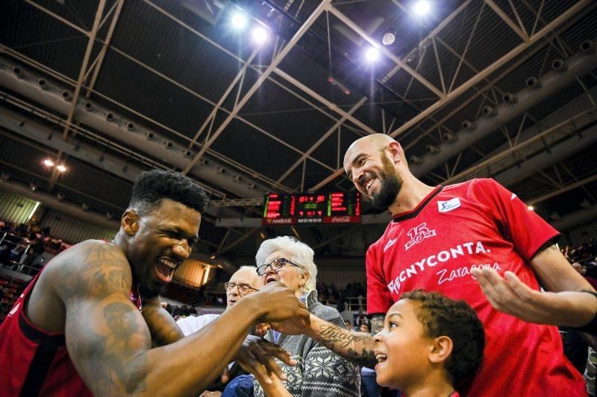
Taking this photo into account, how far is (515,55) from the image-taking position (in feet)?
25.3

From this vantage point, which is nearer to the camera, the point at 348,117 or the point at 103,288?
the point at 103,288

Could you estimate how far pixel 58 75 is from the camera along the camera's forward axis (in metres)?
10.3

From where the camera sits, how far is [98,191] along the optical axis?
15.5 m

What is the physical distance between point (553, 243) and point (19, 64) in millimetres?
13954

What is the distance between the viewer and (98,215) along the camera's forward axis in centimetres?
1633

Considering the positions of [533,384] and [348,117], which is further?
[348,117]

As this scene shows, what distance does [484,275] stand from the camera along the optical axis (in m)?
1.05

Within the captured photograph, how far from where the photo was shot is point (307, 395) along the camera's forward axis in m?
1.94

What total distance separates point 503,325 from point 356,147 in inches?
55.5

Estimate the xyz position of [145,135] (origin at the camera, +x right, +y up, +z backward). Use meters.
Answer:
(-5.03, 2.09, -10.98)

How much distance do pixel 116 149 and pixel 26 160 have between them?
17.0ft

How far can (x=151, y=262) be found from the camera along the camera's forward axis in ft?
5.38

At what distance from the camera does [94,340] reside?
1145mm

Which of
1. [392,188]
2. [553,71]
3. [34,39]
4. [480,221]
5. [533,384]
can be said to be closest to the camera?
[533,384]

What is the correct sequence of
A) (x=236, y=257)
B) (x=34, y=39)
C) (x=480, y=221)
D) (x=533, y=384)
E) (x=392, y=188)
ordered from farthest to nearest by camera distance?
(x=236, y=257) → (x=34, y=39) → (x=392, y=188) → (x=480, y=221) → (x=533, y=384)

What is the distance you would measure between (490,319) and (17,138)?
16820 millimetres

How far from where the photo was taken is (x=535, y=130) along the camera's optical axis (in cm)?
1066

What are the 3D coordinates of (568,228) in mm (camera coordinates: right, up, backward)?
(10786, -1193, -13312)

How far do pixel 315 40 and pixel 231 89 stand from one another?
2.95 metres

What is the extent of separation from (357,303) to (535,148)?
8.73 meters

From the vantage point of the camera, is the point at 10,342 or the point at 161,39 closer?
the point at 10,342

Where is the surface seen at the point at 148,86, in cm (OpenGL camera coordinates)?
(-471, 351, -1044)
